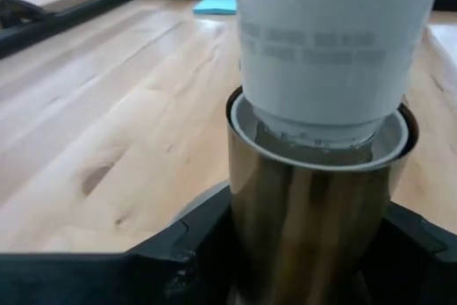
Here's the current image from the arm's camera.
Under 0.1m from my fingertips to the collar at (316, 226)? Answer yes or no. Yes.
